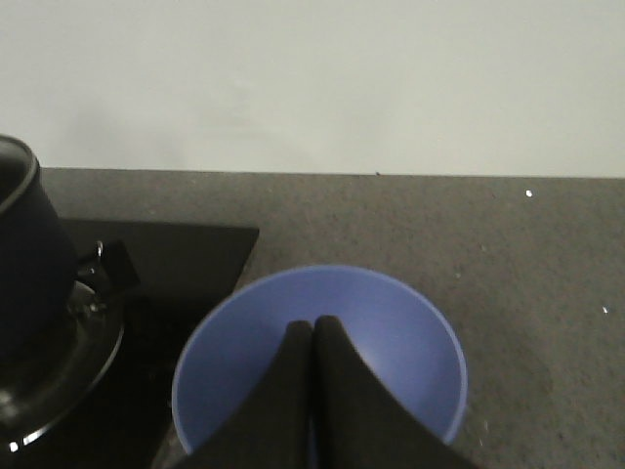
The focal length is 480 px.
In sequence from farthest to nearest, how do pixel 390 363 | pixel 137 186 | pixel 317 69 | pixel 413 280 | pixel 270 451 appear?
pixel 137 186 → pixel 317 69 → pixel 413 280 → pixel 390 363 → pixel 270 451

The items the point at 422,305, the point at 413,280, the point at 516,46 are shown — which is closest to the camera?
the point at 422,305

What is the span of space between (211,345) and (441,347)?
0.425 feet

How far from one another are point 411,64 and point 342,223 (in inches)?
6.29

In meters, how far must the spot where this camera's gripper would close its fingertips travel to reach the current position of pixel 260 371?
0.199

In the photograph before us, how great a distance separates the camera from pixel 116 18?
0.465 meters

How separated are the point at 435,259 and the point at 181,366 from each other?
235 mm

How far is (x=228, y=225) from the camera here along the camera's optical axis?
0.471m

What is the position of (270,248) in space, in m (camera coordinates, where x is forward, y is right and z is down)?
(0.441, -0.042, 0.022)

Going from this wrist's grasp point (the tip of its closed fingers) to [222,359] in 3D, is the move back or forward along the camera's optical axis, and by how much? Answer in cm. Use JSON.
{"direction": "forward", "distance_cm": 16.2}

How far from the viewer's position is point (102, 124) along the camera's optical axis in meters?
0.546

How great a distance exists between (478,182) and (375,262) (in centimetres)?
15.4

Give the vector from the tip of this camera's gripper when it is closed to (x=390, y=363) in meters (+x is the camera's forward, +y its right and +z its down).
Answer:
(0.189, 0.047, 0.057)

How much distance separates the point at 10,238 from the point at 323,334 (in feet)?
0.775

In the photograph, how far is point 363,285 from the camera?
0.301 metres

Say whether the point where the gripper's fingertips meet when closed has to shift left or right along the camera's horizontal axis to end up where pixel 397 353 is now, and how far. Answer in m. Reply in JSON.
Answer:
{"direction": "right", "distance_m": 0.051}

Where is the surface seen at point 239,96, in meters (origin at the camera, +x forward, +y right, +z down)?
(0.494, -0.079, -0.132)

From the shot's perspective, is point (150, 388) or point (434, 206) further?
point (434, 206)

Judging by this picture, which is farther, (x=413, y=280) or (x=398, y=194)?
(x=398, y=194)

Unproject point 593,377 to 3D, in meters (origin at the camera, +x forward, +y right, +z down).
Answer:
(0.308, 0.177, 0.098)

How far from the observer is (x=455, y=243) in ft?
1.375

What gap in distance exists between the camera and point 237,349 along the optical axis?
0.951ft

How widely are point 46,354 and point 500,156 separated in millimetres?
432

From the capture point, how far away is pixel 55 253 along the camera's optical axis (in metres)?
0.305

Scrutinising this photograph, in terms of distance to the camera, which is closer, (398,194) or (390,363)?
(390,363)

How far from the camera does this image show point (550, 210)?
44.0 centimetres

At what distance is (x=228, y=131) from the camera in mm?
523
